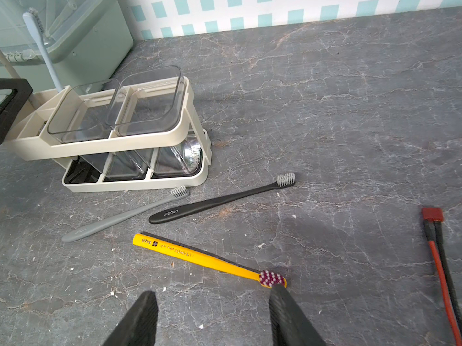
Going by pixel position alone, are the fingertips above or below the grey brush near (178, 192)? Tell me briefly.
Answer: The fingertips appear below the grey brush near (178, 192) in the shot.
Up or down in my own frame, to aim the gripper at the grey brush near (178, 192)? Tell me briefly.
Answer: It's down.
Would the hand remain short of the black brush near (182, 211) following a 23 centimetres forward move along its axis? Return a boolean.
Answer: False
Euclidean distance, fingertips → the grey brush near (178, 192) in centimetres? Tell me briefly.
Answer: I'd put it at 19.4 centimetres.
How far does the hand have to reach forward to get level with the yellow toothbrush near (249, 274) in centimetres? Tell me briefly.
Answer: 9.6 centimetres or so.
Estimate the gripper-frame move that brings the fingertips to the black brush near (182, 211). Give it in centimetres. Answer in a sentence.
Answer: Go 3.5 centimetres to the left, 6.2 centimetres down and 16.7 centimetres forward.
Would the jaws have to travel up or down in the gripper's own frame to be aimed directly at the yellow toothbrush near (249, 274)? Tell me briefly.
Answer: Move the gripper down.
